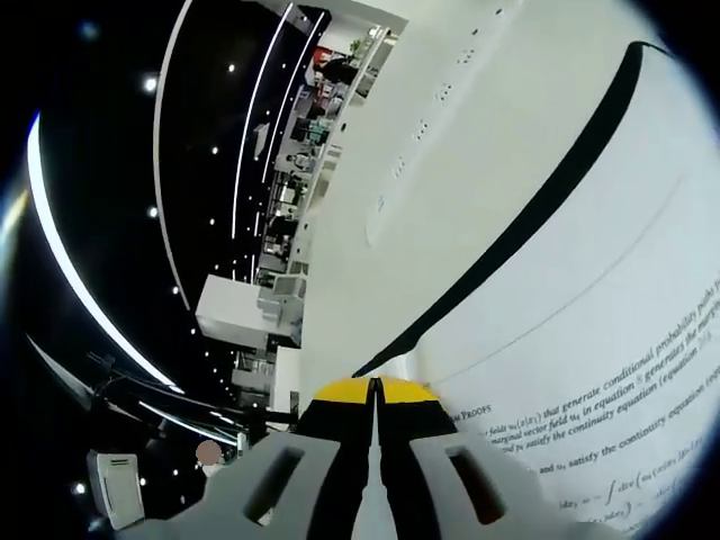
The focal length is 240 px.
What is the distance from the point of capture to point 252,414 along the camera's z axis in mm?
456

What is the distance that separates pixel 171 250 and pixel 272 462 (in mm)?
4021

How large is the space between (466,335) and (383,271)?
124 mm

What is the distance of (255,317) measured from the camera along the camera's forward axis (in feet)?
12.759

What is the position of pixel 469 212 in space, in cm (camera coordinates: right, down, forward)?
(5.1, -3.2, 11.1)

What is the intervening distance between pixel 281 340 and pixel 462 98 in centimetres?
443.8

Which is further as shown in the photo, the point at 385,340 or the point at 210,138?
the point at 210,138

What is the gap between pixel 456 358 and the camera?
82mm

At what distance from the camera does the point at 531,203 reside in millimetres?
73

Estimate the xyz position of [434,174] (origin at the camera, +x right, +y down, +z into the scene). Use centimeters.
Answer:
(4.5, -7.0, 15.0)

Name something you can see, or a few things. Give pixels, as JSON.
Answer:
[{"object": "printed text", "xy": [632, 368]}]

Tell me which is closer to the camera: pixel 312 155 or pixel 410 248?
pixel 410 248

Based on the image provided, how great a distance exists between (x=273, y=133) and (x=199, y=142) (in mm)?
2919

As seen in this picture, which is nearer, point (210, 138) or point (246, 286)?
point (210, 138)

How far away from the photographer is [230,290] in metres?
4.026

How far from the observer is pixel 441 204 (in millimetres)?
137

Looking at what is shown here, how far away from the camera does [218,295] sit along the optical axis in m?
3.868

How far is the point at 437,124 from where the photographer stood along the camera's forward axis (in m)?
0.158
